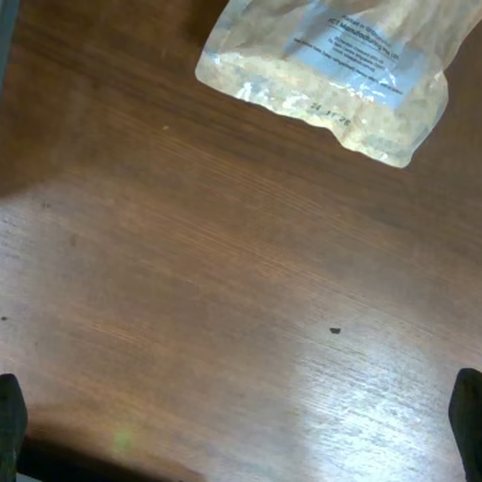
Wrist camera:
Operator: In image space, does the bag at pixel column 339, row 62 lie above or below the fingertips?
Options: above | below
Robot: above
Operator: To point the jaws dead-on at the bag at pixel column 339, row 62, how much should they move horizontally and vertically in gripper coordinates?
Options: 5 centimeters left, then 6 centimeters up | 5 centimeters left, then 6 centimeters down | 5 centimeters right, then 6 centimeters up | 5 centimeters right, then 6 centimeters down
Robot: 5 centimeters right, then 6 centimeters up
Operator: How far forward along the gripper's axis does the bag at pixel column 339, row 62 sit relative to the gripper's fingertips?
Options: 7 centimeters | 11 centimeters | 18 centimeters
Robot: 18 centimeters
